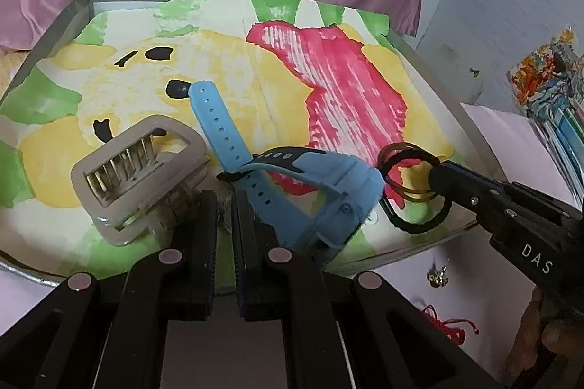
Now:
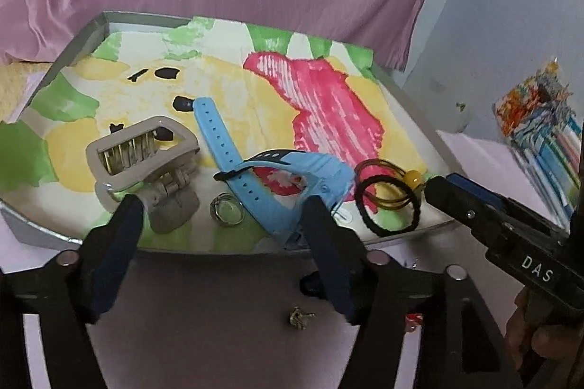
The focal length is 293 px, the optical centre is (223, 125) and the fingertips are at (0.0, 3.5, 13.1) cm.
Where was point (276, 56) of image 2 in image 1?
[283, 25]
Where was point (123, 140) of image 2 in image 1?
[116, 154]
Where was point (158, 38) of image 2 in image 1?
[148, 14]
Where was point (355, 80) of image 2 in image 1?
[372, 50]
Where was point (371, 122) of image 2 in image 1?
[393, 98]
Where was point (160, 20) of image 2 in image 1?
out of view
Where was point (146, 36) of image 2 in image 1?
[135, 13]
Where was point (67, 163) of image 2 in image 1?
[44, 174]
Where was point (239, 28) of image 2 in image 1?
out of view
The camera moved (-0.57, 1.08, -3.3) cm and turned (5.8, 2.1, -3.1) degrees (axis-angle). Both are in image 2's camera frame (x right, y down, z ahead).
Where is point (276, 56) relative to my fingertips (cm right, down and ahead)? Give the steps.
In image 1: (283, 25)
Lens distortion: small
Corrected for the turn = (283, 25) rotated by (-5.8, -2.1, 3.1) degrees = (275, 61)
Parallax in y = 61 − 56 = 5 px, too small to triangulate
Depth by eye ≈ 31.6 cm
Right of the camera ≈ 5.9 cm
Down from the camera ≈ -7.8 cm
Offset = (right, down, depth) − fingertips = (5.9, -7.8, 31.6) − (0.0, 3.5, 13.1) = (5.9, -11.3, 18.5) cm
Would closing now pinch that exact spot? no
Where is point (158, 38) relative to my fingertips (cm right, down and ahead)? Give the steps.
In image 1: (148, 14)
Lens distortion: too large to triangulate
Depth by eye ≈ 29.7 cm
Right of the camera ≈ -6.9 cm
Down from the camera ≈ -9.4 cm
Offset = (right, down, depth) − fingertips = (-6.9, -9.4, 29.7) − (0.0, 3.5, 13.1) = (-6.9, -12.9, 16.6) cm
Would closing now pinch that exact spot? no
